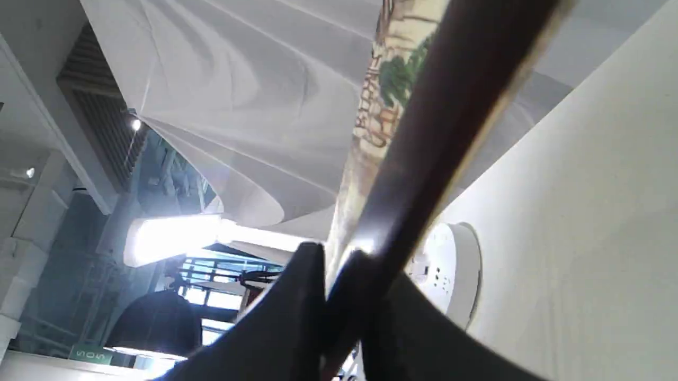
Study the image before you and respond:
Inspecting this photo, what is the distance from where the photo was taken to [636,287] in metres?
0.32

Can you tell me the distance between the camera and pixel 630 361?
31.1cm

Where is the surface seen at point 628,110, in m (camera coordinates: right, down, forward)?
(0.224, -0.051, 0.372)

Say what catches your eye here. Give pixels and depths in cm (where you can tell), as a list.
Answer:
- table (582, 211): 39.6 cm
- fan (439, 132)

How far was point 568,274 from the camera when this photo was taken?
1.290ft

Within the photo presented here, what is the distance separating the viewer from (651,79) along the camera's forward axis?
35.7 centimetres

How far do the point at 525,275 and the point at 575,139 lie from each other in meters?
0.14

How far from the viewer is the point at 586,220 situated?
1.274ft

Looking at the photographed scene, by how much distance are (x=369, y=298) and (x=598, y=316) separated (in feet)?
1.08

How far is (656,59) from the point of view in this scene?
35.9 centimetres

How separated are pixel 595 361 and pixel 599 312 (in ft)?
0.11

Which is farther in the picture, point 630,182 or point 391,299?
point 630,182

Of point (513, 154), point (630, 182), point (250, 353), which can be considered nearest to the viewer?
point (250, 353)

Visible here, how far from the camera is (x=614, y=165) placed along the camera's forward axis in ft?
1.21

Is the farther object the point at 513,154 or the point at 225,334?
the point at 513,154

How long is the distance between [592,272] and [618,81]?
16.2cm

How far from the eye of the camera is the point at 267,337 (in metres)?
0.07

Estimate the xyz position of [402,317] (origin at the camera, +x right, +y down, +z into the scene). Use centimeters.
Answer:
(1.1, 2.4, 8.1)
